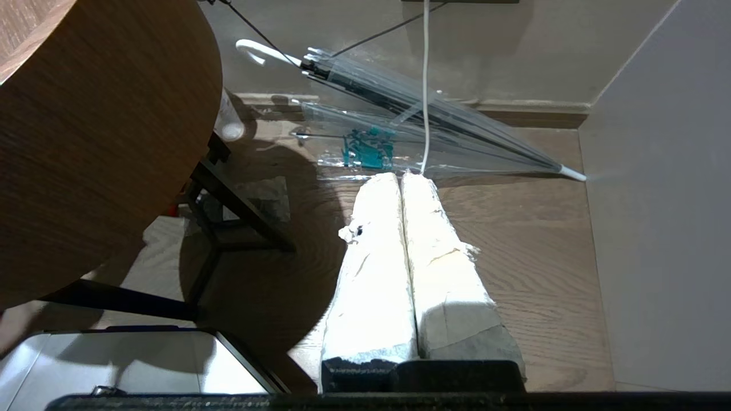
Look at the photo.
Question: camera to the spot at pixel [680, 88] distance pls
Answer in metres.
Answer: 0.495

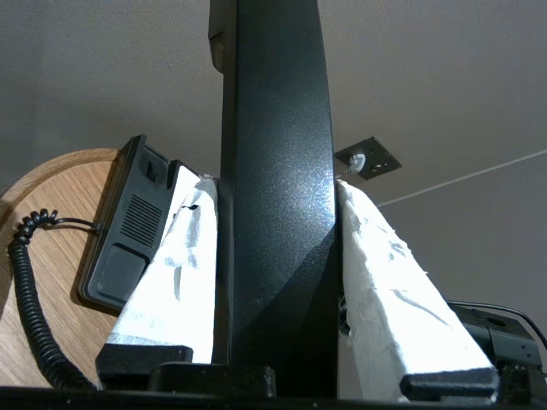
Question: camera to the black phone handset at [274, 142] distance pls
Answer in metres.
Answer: 0.108

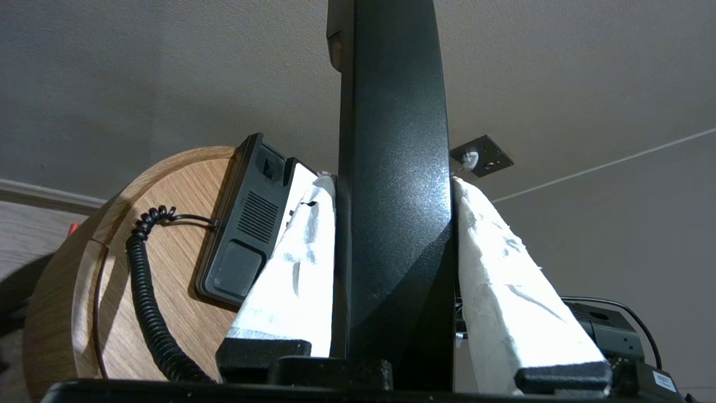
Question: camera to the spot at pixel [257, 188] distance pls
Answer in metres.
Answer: 0.437

